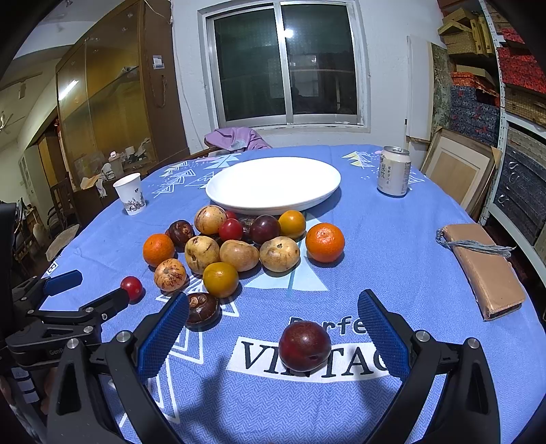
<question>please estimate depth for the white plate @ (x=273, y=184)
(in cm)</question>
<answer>Around 43.1 cm</answer>
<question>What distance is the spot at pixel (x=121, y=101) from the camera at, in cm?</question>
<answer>Around 95.1 cm</answer>
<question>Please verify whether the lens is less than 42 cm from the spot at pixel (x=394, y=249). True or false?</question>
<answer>True</answer>
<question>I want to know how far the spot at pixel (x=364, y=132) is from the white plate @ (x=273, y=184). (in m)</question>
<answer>Around 1.245 m</answer>
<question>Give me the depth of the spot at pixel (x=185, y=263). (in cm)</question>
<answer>Around 26.5 cm</answer>
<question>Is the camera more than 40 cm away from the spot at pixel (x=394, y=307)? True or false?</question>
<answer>False</answer>
